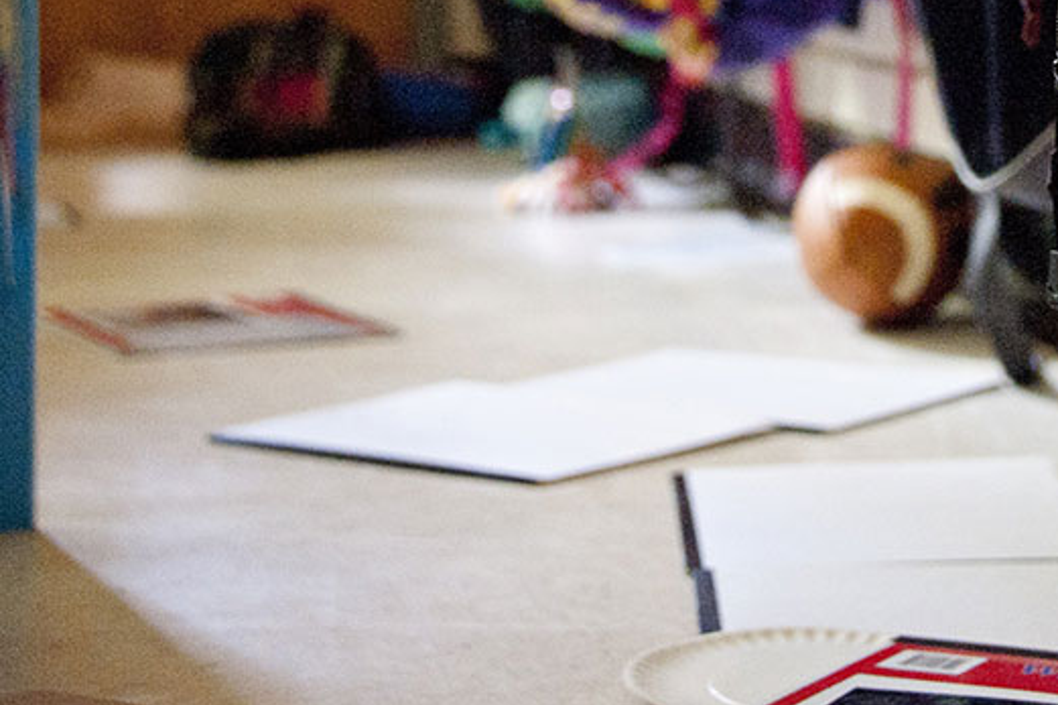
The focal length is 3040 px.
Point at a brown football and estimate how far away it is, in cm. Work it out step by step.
Position in the image: (882, 232)
Opposite edges: (825, 157), (939, 303)
Size in pixels = sqrt((939 - 825)^2 + (303 - 157)^2) = 185 px
Actual size: about 14.5 cm
Distance = focal length * actual size / size in pixels = 3040 * 14.5 / 185 = 238.3 cm
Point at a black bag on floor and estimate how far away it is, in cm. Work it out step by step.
Position in the image: (283, 90)
Opposite edges: (189, 98), (380, 82)
Size in pixels = sqrt((380 - 189)^2 + (98 - 82)^2) = 192 px
Actual size: about 23.6 cm
Distance = focal length * actual size / size in pixels = 3040 * 23.6 / 192 = 373.7 cm
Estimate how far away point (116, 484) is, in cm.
198.7
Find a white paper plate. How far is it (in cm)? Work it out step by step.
Position in the image: (740, 667)
Opposite edges: (628, 687), (888, 638)
Size in pixels = sqrt((888 - 628)^2 + (687 - 638)^2) = 265 px
Actual size: about 14.5 cm
Distance = focal length * actual size / size in pixels = 3040 * 14.5 / 265 = 166.3 cm
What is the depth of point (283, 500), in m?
1.953
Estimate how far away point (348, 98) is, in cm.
374.9
